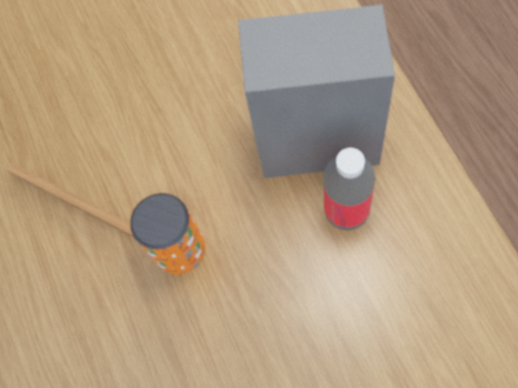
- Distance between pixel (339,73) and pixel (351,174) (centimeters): 11.4
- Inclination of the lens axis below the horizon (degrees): 69
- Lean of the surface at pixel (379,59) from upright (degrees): 90
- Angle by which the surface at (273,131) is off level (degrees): 90
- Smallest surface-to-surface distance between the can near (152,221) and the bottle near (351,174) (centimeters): 15.5
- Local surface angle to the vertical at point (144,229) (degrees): 90
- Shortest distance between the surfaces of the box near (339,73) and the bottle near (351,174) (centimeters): 2.5
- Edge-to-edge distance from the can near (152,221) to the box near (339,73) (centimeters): 10.8
